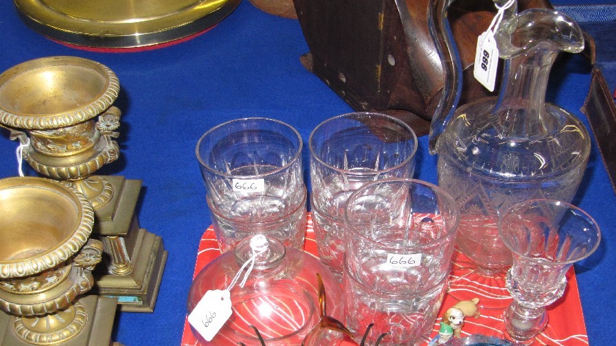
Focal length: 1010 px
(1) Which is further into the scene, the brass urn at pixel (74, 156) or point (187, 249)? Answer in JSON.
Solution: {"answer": "point (187, 249)"}
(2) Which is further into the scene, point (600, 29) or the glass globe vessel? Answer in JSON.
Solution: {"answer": "point (600, 29)"}
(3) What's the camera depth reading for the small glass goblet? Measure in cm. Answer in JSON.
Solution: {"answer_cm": 78.6}
